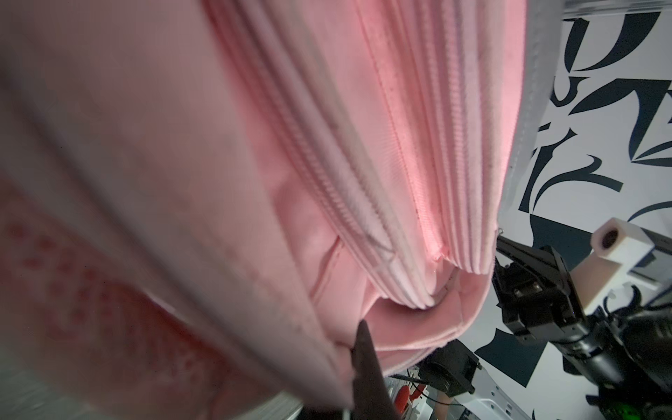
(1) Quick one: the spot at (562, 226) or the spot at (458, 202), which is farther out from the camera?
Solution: spot at (562, 226)
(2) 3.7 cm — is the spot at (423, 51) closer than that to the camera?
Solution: No
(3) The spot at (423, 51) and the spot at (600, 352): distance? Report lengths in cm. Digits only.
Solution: 36
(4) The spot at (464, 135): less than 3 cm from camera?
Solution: No
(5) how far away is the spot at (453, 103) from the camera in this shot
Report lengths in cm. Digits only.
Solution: 6
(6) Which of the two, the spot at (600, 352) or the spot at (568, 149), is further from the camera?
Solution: spot at (568, 149)
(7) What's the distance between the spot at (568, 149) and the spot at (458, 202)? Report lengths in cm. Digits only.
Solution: 74
